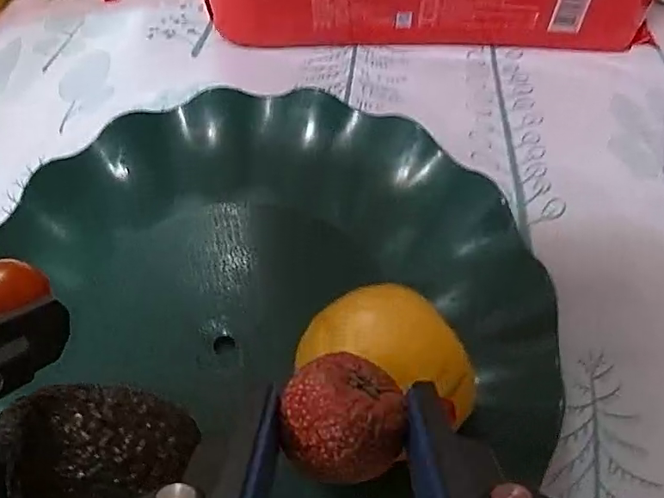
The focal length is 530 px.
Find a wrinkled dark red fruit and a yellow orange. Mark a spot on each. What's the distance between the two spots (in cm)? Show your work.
Wrinkled dark red fruit: pixel (341, 407), depth ≈ 10.4 cm
Yellow orange: pixel (389, 326), depth ≈ 14.5 cm
Gap in the image plane ≈ 1.8 cm
Depth gap = 14.5 − 10.4 = 4.1 cm
Total distance = √(gap in the image plane² + depth gap²) = √(1.8² + 4.1²) = 4.5 cm
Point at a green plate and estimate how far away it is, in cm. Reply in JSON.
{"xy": [193, 240], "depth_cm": 21.8}
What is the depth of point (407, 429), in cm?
10.7
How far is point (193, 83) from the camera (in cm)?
28.5
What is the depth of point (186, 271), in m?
0.21
